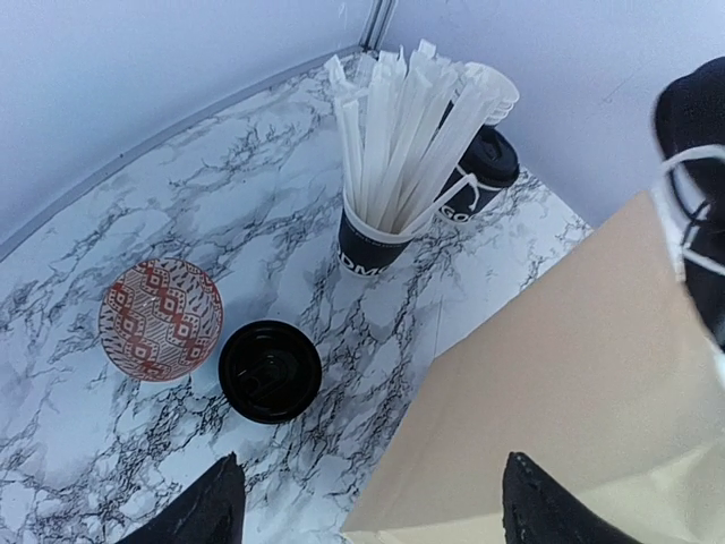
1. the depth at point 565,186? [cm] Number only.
65.4
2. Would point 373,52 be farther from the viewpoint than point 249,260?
yes
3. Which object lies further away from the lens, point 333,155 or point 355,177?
point 333,155
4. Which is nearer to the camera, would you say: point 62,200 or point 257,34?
point 62,200
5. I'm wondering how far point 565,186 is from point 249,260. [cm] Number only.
58.6
